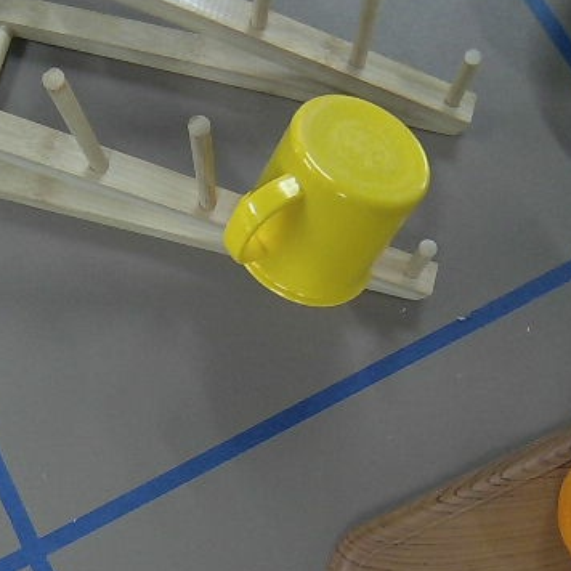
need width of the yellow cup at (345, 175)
64 millimetres
